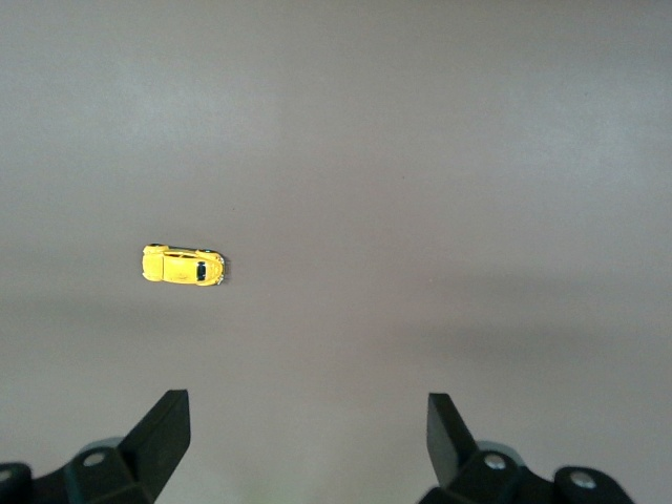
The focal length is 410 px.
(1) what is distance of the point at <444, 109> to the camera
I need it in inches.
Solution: Approximately 19.6 inches.
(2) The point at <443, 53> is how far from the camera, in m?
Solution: Approximately 0.486 metres.
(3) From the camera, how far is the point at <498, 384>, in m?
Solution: Approximately 0.563 metres.
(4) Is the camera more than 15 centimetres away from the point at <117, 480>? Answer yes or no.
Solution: No.
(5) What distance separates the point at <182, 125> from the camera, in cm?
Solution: Approximately 51.1 centimetres.
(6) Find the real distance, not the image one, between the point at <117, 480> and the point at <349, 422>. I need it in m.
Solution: Approximately 0.520 metres.
